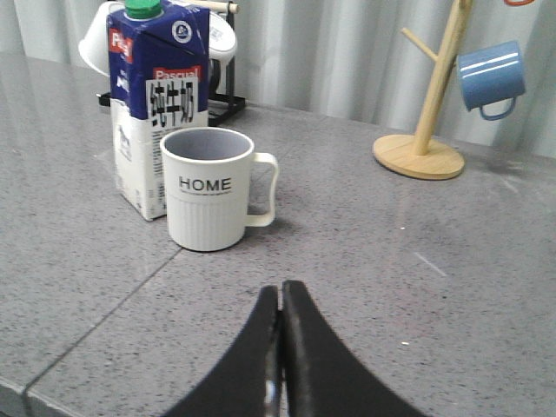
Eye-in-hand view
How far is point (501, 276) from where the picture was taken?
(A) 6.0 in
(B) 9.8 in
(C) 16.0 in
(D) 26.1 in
(C)
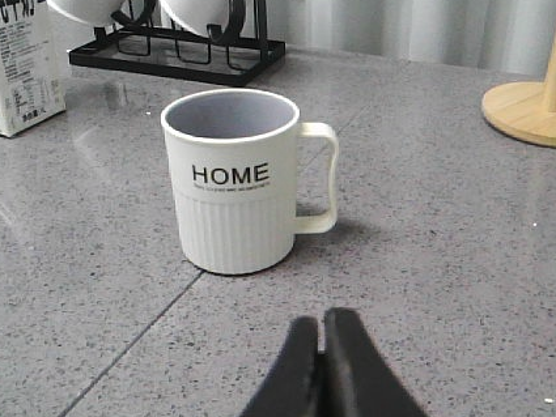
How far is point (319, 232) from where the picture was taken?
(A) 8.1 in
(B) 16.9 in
(B)
